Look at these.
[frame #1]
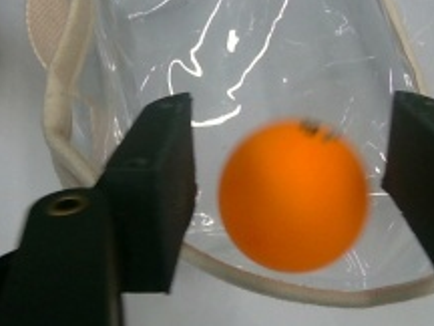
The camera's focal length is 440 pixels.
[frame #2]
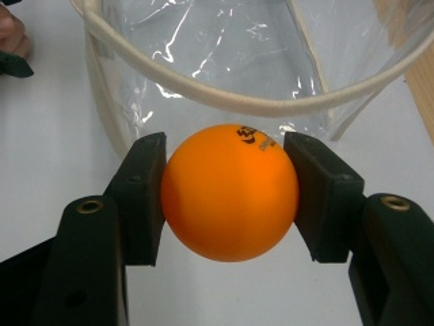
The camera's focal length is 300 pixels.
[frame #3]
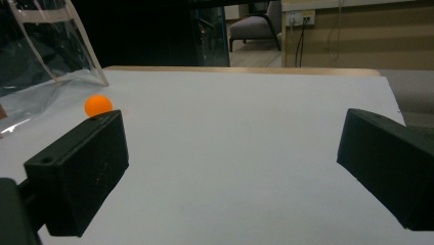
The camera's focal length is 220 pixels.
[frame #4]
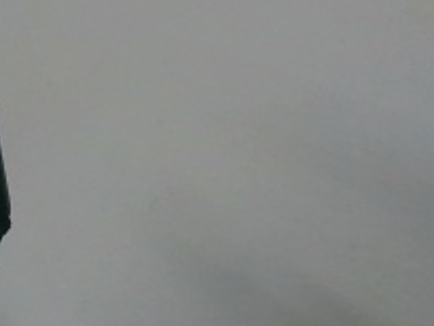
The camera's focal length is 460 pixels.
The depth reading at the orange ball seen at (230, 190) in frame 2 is 3.2 inches.
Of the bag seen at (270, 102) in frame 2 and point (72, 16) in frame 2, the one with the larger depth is point (72, 16) in frame 2.
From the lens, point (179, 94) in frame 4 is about 8.3 inches away.
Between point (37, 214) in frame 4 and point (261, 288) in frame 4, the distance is 3.6 inches.
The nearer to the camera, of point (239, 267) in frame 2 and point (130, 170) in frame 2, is point (130, 170) in frame 2.
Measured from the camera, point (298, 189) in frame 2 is 3.7 inches away.
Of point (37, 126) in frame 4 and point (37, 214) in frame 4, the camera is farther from point (37, 126) in frame 4.
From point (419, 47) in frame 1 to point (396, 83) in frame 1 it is 1.5 inches.
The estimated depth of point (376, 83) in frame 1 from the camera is 13.0 inches.
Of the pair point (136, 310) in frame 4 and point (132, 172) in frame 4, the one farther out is point (132, 172) in frame 4.
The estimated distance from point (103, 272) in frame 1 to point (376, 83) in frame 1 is 12.4 inches.
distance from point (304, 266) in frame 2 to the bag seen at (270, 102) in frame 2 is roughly 9.2 inches
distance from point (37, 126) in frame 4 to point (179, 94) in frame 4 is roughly 2.7 inches
